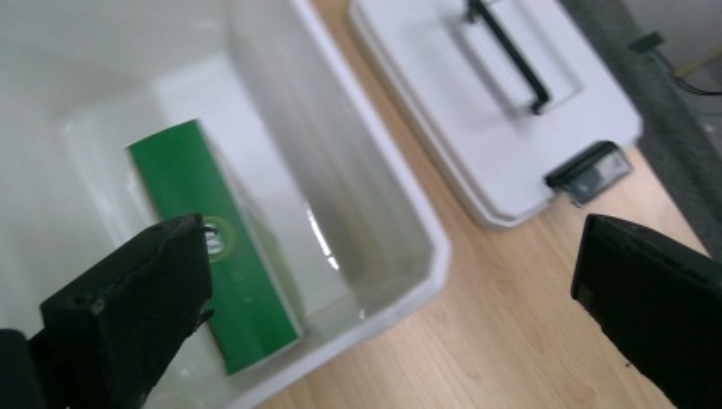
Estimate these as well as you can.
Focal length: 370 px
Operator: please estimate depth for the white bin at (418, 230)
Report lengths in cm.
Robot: 16.9 cm
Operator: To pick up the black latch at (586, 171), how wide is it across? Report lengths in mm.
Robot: 33 mm
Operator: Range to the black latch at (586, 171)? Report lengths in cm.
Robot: 29.0 cm
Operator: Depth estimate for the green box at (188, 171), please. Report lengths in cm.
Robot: 13.7 cm
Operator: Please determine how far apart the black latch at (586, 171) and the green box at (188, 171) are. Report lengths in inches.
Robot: 11.3 in
